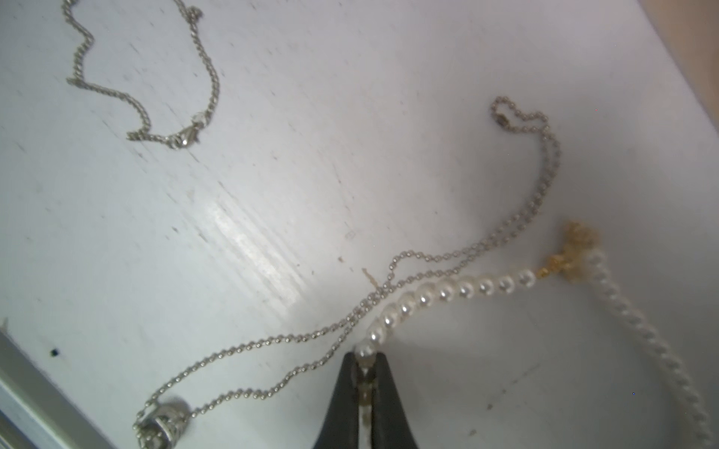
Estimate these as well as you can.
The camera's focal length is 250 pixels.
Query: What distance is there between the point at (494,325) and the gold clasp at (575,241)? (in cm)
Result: Looks like 4.3 cm.
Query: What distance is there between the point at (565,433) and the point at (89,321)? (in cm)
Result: Looks like 19.2 cm.
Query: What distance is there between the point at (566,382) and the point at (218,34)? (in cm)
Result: Looks like 18.1 cm.
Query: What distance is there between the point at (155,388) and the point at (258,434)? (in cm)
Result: Looks like 4.4 cm.
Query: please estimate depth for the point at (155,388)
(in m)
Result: It's about 0.099 m away.
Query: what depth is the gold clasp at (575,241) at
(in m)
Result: About 0.095 m.
